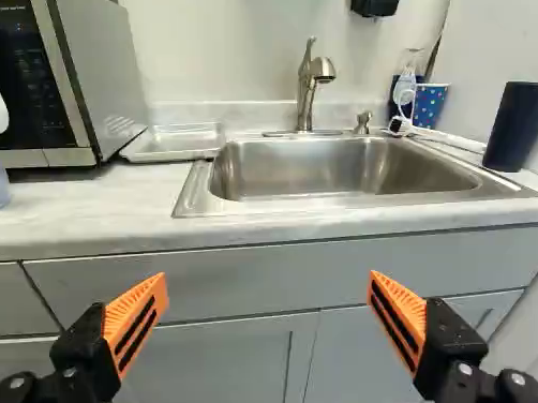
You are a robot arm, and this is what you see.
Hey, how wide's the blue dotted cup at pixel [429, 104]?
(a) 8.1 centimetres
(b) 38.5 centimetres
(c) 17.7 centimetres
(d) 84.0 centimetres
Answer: a
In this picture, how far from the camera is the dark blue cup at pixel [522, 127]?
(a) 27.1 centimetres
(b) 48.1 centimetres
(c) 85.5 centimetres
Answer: b
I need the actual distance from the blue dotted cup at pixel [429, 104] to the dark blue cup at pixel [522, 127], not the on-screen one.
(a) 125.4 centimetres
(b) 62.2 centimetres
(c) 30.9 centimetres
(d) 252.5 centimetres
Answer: c
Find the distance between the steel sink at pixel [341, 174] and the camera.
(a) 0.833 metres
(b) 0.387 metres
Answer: a
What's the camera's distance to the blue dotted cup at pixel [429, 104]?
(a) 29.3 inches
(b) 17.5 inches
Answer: a
